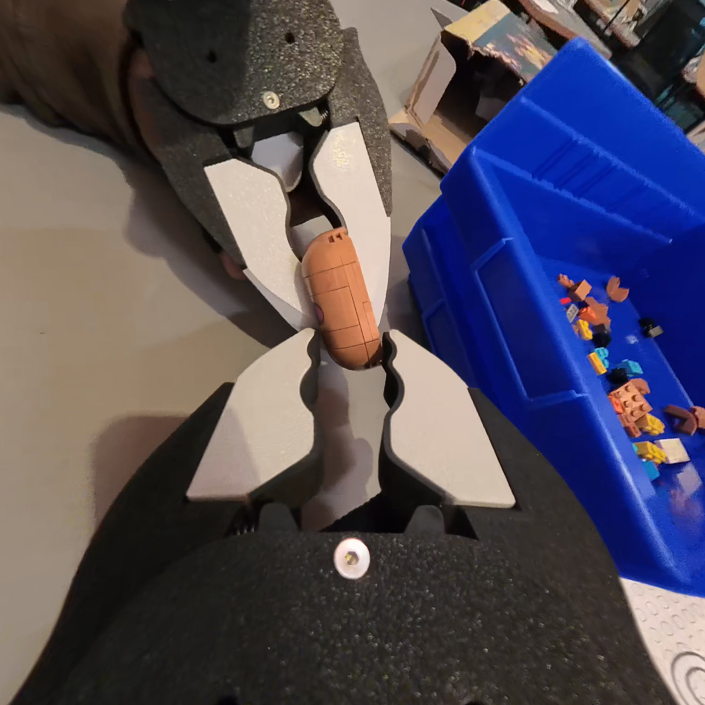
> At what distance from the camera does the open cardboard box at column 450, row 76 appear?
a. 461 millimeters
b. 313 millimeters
b. 313 millimeters
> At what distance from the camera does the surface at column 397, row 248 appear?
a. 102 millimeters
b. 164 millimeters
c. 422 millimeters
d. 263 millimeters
d. 263 millimeters
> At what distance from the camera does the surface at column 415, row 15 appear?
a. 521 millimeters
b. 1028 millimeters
a. 521 millimeters
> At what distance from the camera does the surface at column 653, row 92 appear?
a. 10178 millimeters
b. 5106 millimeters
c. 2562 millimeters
c. 2562 millimeters
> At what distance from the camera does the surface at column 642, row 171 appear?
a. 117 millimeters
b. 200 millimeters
b. 200 millimeters
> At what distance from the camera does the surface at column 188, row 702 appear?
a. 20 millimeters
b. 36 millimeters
b. 36 millimeters
